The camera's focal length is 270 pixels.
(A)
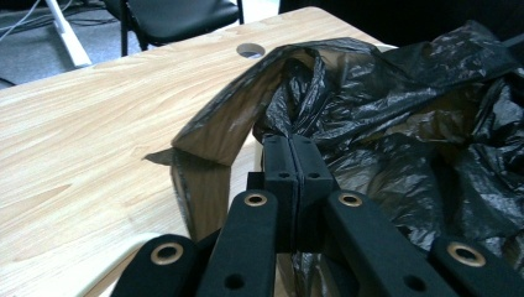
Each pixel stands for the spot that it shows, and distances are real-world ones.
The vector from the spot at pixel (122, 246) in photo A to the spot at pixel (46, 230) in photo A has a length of 72 mm.
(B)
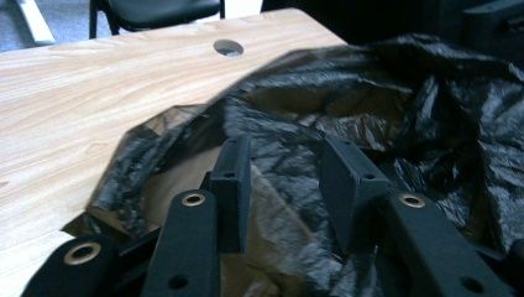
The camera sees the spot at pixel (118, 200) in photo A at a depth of 264 mm.
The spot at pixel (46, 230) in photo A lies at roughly 239 mm from the camera.
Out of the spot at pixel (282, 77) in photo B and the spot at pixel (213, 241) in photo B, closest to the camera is the spot at pixel (213, 241) in photo B.
